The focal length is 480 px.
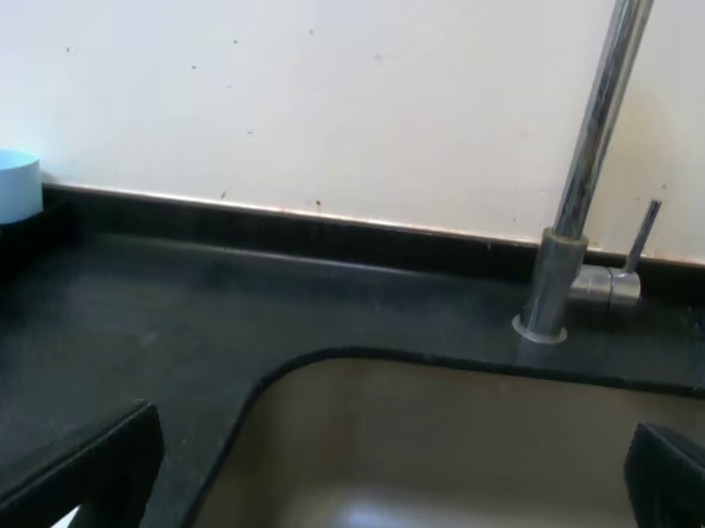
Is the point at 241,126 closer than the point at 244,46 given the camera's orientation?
No

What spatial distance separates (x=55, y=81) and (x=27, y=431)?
351mm

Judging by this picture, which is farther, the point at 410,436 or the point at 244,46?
the point at 244,46

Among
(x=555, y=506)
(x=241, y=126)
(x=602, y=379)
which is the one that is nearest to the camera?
(x=602, y=379)

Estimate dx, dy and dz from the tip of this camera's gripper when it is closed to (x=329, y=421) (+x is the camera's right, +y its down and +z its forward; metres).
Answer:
(-0.026, 0.089, 0.284)

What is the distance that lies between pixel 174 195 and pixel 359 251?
0.207 meters

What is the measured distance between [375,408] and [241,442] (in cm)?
12.3

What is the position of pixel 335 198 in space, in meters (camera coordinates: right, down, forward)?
(-0.017, -0.069, 0.511)

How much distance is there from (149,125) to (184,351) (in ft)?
0.818

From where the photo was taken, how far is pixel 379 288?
48.7 cm

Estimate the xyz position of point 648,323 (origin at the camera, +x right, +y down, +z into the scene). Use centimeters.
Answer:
(29.4, 5.9, 45.1)

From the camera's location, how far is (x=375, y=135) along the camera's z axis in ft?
1.565

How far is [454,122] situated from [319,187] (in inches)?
5.98

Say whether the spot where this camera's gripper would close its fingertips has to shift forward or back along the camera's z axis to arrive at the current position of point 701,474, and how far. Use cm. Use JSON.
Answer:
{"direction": "back", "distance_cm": 2.6}

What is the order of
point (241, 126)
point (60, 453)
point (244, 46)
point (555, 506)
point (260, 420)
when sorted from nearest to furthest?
point (60, 453), point (260, 420), point (555, 506), point (244, 46), point (241, 126)

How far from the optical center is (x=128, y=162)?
52.3 centimetres

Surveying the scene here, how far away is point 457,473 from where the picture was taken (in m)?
0.395

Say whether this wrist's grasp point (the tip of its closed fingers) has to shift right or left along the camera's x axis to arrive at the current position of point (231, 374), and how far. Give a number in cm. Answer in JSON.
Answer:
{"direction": "left", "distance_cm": 9.8}

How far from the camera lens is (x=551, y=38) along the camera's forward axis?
418 millimetres

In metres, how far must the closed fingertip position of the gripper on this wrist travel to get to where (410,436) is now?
0.319

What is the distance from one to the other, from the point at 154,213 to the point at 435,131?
1.005ft

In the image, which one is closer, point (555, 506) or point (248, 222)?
point (555, 506)

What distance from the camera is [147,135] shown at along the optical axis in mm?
508

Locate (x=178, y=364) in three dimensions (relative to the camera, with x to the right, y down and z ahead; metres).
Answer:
(-0.129, 0.076, 0.372)

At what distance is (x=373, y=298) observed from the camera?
47.0cm

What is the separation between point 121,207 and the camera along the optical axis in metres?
0.531

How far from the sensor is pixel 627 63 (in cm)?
32.5
